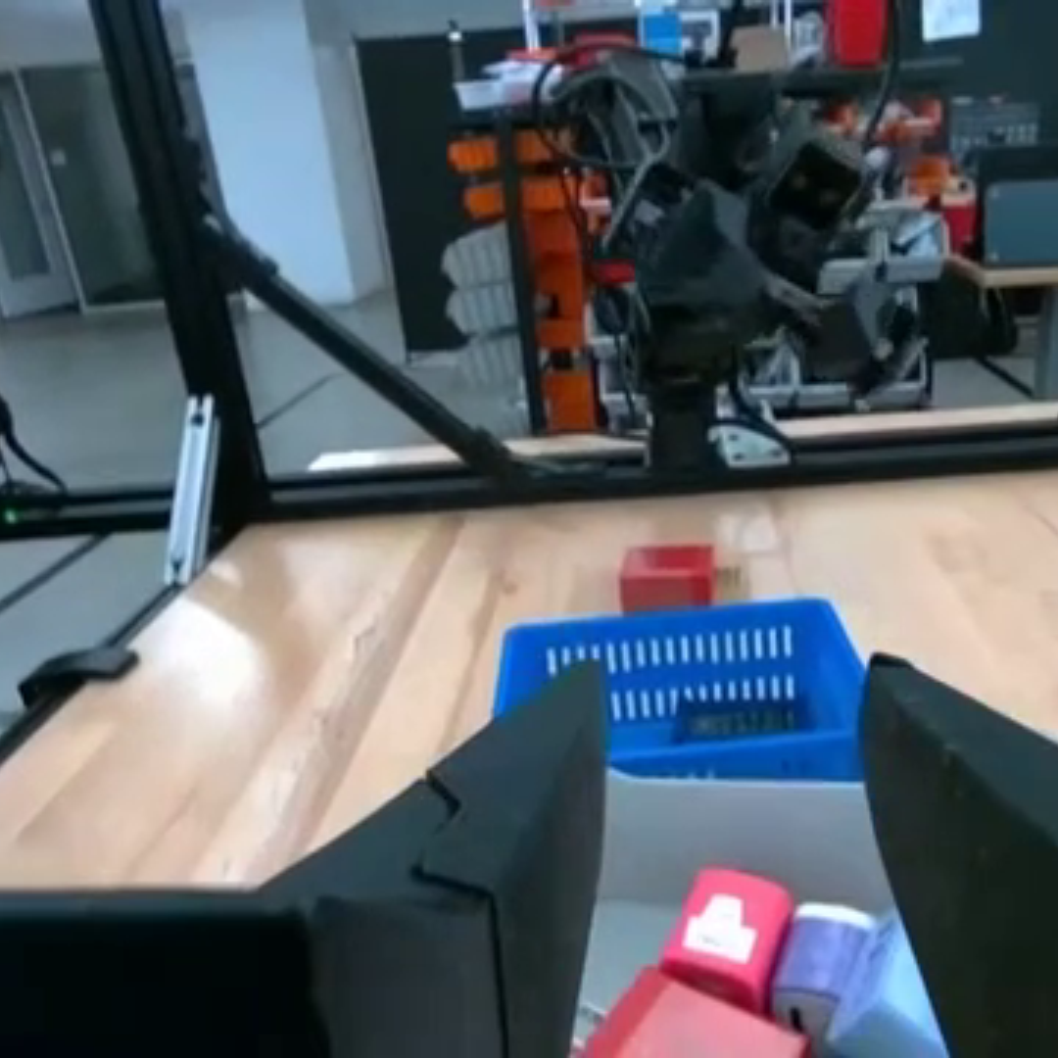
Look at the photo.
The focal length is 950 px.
Pushing the blue basket seen at <730, 674> to the red charger block seen at <736, 912> moves it, in depth from the camera, closer
The blue basket seen at <730, 674> is the target; the vertical direction the red charger block seen at <736, 912> needs to travel in the image is up.
With the camera unmoved, the horizontal direction the red charger block seen at <736, 912> must move in to be centred is left.
